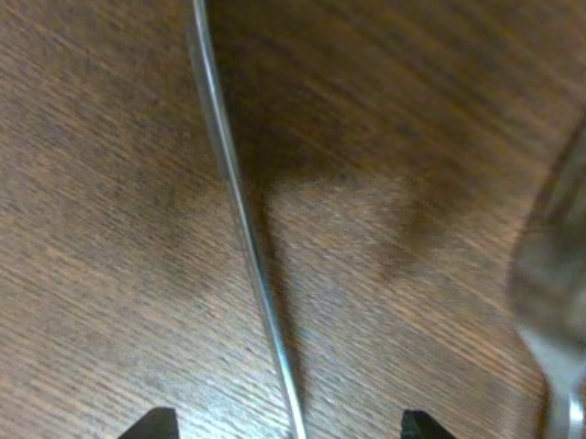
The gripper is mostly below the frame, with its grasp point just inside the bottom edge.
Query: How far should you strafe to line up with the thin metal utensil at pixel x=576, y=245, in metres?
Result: Right by 0.07 metres.
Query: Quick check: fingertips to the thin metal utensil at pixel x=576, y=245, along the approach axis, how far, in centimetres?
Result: 4 centimetres.
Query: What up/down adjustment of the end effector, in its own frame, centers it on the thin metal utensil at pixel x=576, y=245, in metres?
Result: Up by 0.02 metres.
